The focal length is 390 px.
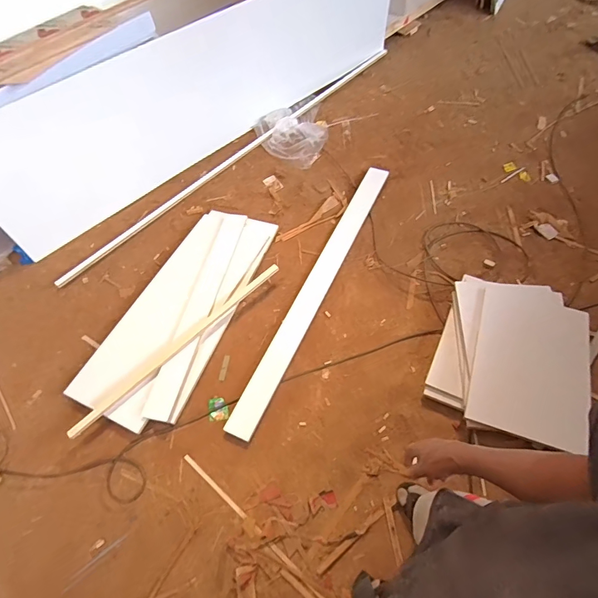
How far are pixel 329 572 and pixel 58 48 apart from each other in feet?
7.177

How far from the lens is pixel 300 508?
4.027ft

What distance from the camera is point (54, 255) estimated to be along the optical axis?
186.0cm

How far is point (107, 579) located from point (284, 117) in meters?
2.160

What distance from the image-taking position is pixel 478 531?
0.361 m

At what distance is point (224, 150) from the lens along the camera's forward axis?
2.201 meters

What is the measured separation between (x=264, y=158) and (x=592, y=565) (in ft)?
6.872

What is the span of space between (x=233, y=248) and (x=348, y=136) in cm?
95.4

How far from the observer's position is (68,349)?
161.2 cm

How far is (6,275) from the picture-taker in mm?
1796

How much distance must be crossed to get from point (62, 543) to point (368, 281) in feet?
4.566

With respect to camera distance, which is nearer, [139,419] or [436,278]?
[139,419]

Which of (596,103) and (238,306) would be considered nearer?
(238,306)

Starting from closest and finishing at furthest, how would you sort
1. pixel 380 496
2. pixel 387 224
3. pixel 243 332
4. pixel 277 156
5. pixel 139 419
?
pixel 380 496
pixel 139 419
pixel 243 332
pixel 387 224
pixel 277 156

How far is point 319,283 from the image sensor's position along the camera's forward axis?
165.1cm

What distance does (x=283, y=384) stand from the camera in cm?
144.9

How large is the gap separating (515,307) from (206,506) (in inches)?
51.70

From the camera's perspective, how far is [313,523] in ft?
3.949

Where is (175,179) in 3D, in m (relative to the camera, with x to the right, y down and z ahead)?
(-0.651, -0.630, 2.119)

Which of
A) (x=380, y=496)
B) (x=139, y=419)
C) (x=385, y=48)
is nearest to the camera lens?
(x=380, y=496)

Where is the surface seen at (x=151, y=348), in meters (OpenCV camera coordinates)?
(-0.566, 0.191, 1.527)

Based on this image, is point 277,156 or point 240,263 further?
point 277,156

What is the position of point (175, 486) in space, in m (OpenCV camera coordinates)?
(-0.407, 0.619, 1.290)
